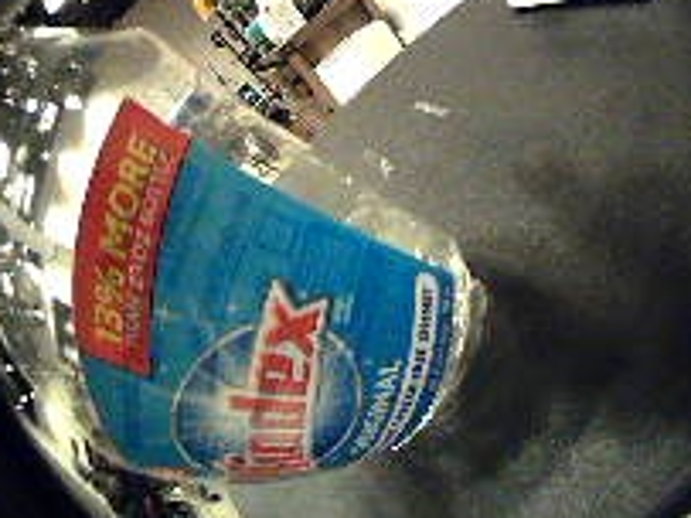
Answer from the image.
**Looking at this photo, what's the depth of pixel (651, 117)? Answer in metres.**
Approximately 0.056 meters.

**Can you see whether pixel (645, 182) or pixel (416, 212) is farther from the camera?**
Pixel (416, 212).

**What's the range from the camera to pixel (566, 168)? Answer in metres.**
Approximately 0.092 meters.

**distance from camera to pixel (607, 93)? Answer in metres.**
Approximately 0.077 meters.

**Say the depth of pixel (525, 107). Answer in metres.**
Approximately 0.118 meters.

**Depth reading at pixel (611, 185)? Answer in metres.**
Approximately 0.074 meters.

